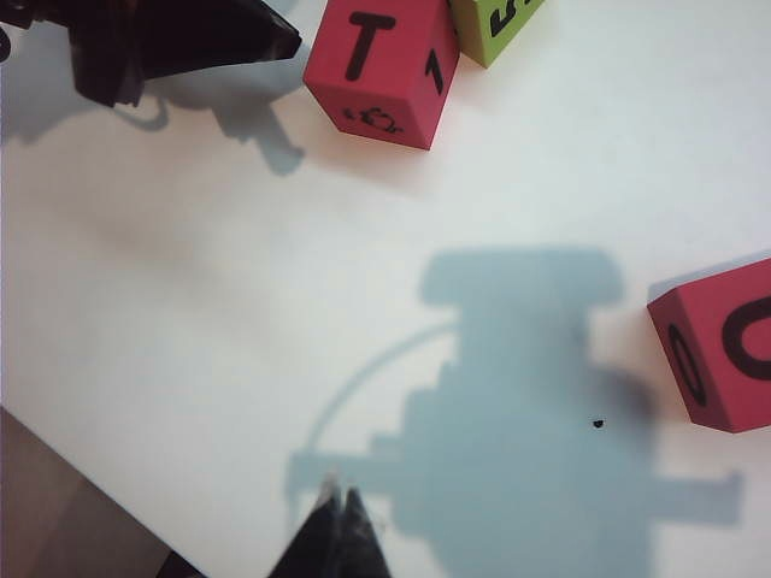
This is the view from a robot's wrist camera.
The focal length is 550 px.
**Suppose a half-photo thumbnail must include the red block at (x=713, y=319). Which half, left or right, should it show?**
right

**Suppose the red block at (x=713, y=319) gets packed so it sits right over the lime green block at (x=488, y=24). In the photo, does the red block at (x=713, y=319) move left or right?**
left

